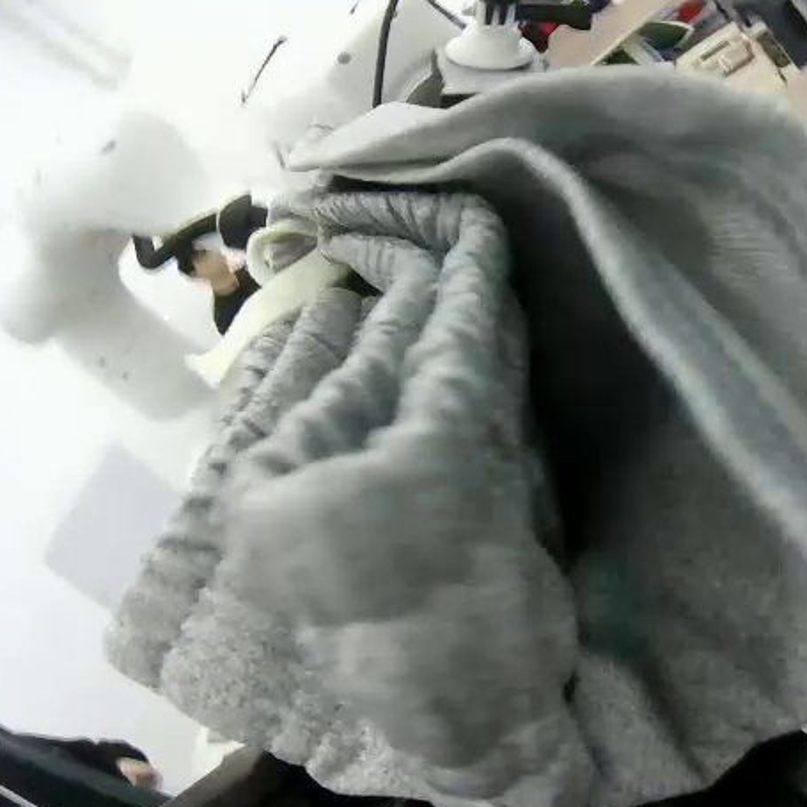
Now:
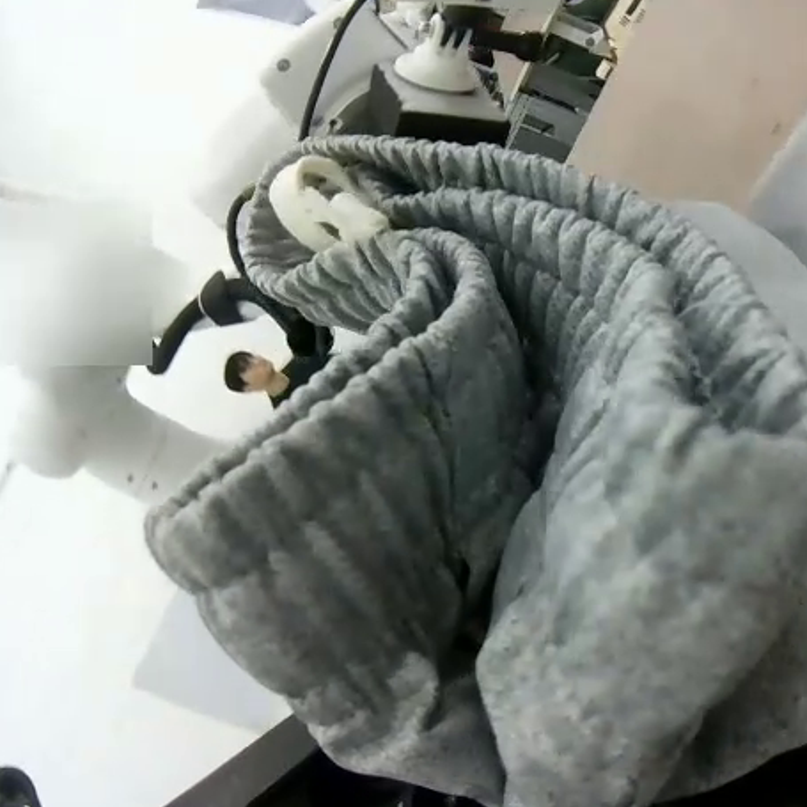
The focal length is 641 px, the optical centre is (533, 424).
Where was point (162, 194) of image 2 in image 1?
[181, 59]
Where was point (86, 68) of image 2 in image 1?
out of view
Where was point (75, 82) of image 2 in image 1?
out of view
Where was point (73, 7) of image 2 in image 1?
out of view
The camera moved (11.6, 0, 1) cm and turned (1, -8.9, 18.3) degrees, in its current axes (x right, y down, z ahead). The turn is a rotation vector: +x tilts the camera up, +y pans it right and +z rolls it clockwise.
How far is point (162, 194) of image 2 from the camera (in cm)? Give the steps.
Match in image 1: (181, 59)
Lens distortion: too large to triangulate
Depth ≈ 320.7 cm
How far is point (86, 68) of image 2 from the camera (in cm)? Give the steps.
Match in image 1: out of view, so can't triangulate
Depth ≈ 265.4 cm
